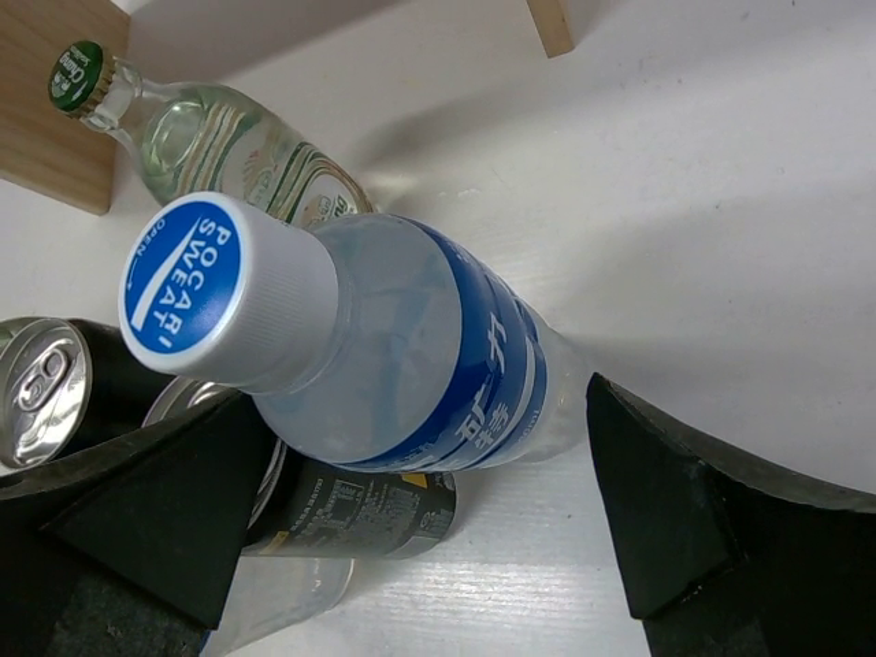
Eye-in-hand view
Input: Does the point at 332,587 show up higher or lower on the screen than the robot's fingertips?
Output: lower
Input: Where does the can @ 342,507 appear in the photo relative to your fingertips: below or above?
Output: below
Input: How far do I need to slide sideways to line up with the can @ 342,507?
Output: left by 1 in
